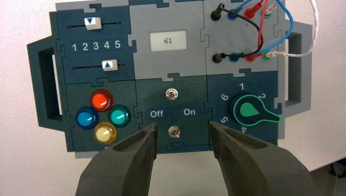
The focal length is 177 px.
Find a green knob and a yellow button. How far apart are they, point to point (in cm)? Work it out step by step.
Green knob: pixel (249, 113), depth ≈ 22.8 cm
Yellow button: pixel (105, 133), depth ≈ 24.6 cm
Offset in the image plane ≈ 19.6 cm
Depth offset = 24.6 − 22.8 = 1.8 cm
Total distance = √(offset in the image plane² + depth offset²) = √(19.6² + 1.8²) = 19.7 cm
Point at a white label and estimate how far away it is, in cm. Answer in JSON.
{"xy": [168, 40], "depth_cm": 24.1}
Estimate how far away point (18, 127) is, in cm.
34.6
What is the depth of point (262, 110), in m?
0.228
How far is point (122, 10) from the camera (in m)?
0.237
